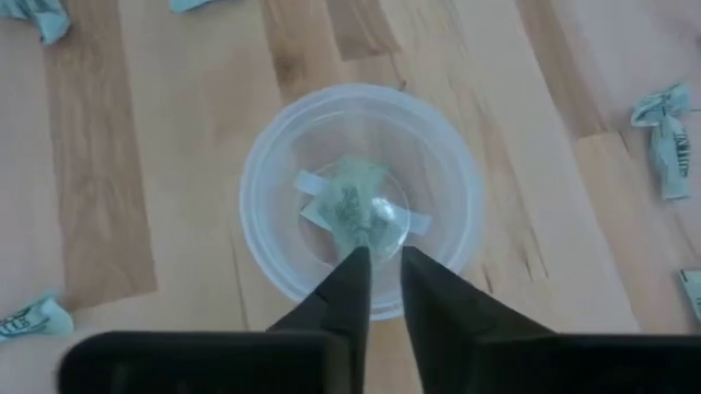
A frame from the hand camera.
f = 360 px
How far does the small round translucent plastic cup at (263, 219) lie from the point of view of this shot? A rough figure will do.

The small round translucent plastic cup at (263, 219) sits about 0.16 metres away.

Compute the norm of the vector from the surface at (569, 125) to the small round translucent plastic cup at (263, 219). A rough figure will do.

About 0.21 metres.

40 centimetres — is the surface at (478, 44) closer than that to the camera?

yes

